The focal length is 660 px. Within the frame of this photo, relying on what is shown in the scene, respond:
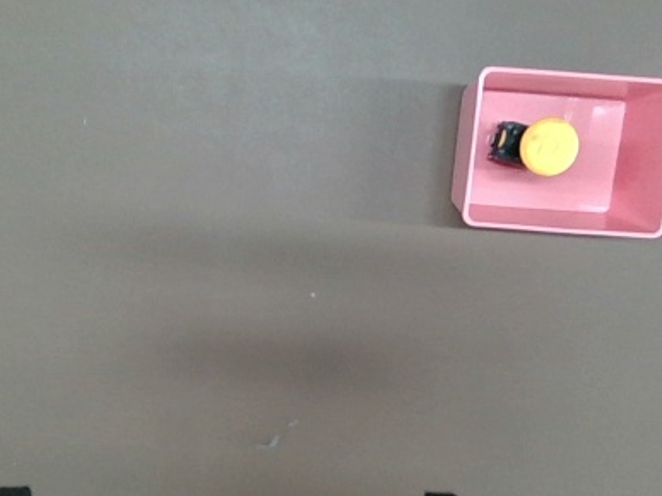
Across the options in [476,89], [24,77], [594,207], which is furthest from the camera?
[594,207]

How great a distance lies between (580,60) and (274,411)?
37.4 centimetres

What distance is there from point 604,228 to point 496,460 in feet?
0.731

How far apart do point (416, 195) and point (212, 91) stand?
181 mm

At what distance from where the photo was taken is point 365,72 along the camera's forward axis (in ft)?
1.712

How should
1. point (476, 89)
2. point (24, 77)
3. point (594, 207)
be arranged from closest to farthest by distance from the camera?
point (476, 89), point (24, 77), point (594, 207)

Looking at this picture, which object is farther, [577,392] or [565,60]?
[577,392]

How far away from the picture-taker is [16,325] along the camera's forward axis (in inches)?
21.02

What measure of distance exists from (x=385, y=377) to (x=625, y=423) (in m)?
0.211

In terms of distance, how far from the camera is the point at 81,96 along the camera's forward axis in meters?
0.509

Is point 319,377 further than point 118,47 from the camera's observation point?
Yes

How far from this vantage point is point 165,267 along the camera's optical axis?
0.535 m

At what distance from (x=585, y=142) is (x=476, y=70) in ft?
0.343

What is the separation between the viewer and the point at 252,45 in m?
0.512

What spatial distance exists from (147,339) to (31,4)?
0.918 ft

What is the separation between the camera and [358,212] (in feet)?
1.768

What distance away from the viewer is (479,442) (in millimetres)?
578

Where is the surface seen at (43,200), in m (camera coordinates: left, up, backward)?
(0.233, 0.038, -0.519)

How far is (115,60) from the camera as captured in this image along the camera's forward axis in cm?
50.6

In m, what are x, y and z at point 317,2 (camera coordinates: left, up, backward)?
(0.011, 0.187, -0.511)

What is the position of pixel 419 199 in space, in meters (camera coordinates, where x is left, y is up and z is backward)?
(-0.070, 0.039, -0.541)

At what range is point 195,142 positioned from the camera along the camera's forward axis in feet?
1.709

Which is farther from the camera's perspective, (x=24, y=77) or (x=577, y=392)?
(x=577, y=392)
